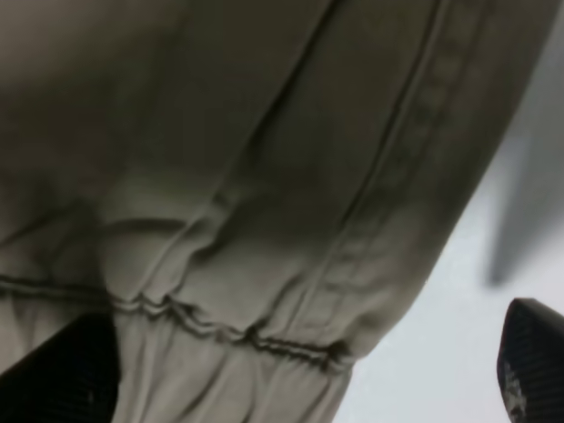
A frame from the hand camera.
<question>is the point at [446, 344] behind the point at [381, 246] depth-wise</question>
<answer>Yes.</answer>
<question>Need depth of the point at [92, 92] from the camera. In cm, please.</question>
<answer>9.9 cm.</answer>
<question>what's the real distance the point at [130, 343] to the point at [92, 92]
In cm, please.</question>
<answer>5.5 cm.</answer>
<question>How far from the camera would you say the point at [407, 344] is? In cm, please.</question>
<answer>13.8 cm.</answer>
